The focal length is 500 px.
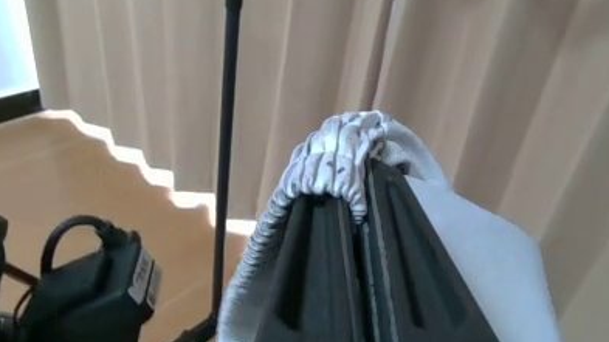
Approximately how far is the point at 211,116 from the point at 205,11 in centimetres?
26.1

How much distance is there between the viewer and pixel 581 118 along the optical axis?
750mm

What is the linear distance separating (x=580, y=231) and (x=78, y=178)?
4.285ft

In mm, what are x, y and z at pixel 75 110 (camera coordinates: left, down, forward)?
(697, -182, 1557)

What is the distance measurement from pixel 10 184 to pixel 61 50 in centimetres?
41.2

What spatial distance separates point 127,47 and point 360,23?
670 mm

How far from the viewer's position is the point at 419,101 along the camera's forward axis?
2.886 feet

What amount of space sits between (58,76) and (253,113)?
0.755 m

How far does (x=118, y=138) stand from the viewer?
1.469 m

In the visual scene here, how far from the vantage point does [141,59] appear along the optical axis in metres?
1.229

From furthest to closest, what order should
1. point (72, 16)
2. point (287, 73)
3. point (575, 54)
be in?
1. point (72, 16)
2. point (287, 73)
3. point (575, 54)

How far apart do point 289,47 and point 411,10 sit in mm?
249

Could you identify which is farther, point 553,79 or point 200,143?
point 200,143

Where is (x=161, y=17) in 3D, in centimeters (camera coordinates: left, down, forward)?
(31.6, -34.0, 114.5)

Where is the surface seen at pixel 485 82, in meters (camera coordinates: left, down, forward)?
(-0.288, -0.139, 0.802)

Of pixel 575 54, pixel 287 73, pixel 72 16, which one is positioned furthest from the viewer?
pixel 72 16

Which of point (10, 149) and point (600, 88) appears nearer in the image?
point (600, 88)

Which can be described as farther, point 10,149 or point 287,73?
point 10,149

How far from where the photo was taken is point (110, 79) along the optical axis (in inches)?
53.46

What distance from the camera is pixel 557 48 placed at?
72.7 cm

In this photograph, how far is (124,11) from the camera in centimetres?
120.9

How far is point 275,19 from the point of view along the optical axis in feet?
3.185

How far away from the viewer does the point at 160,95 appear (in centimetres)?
128.1
